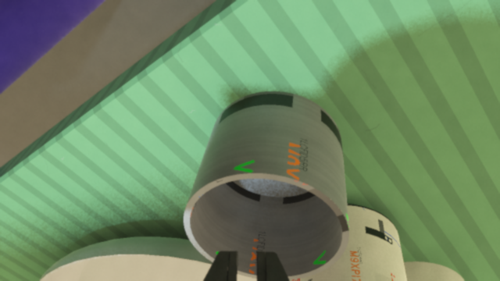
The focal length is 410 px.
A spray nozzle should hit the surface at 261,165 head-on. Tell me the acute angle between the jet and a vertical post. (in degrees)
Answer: 90
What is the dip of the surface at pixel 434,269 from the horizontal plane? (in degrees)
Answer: 85
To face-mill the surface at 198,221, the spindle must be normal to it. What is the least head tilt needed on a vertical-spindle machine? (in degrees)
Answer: 90
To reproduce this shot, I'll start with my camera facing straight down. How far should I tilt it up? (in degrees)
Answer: 40
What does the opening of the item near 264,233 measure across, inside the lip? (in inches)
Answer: 2.1
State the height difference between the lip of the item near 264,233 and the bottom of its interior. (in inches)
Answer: 1.7
